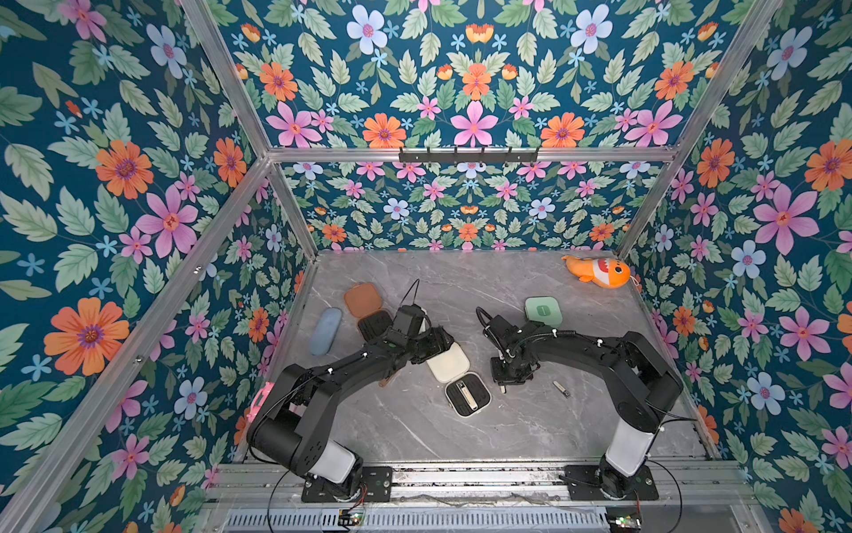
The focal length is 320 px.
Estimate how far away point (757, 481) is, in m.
0.736
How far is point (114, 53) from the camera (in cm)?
55.0
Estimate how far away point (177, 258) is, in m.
0.672
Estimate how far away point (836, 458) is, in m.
0.583
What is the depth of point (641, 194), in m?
1.079
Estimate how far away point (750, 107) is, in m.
0.740
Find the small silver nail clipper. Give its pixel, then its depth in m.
(563, 391), 0.887 m
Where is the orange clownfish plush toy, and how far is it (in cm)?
(605, 272), 106.0 cm
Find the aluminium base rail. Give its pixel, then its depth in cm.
(528, 486), 76.1 cm
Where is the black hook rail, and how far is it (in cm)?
(509, 157), 93.6 cm
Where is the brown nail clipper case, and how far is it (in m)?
(363, 299), 1.071 m
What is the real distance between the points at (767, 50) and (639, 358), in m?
0.747
